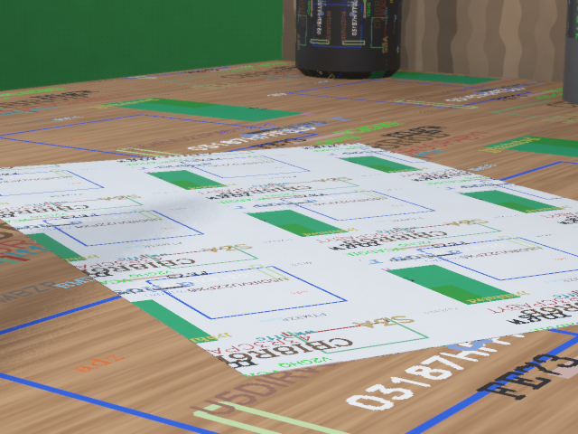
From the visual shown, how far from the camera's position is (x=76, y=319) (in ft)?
1.158

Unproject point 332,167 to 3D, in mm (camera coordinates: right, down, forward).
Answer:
(19, -22, 589)

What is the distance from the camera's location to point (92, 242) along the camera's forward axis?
0.440 meters

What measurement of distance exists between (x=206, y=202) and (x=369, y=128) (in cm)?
22.2

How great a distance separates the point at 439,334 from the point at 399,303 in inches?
1.19

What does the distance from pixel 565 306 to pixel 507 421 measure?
0.095m

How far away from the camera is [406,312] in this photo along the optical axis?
1.190 feet

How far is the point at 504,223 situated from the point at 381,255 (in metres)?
0.069

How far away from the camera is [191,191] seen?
531 mm

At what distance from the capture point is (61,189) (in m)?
0.531

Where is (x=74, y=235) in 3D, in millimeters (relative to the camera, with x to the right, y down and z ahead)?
(-72, 6, 450)

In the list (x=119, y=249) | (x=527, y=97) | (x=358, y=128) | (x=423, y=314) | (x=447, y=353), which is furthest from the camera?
(x=527, y=97)

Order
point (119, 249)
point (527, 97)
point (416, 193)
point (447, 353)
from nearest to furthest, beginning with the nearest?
point (447, 353) → point (119, 249) → point (416, 193) → point (527, 97)

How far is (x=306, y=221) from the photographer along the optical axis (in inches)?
18.81

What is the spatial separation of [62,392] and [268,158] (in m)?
0.324

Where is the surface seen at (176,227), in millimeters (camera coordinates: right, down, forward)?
(-39, 4, 465)

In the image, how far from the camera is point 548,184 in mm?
556

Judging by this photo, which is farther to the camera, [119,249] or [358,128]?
[358,128]

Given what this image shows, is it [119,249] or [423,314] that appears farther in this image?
[119,249]

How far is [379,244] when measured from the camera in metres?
0.443

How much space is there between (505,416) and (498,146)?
1.267 feet

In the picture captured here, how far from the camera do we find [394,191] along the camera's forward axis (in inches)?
21.12
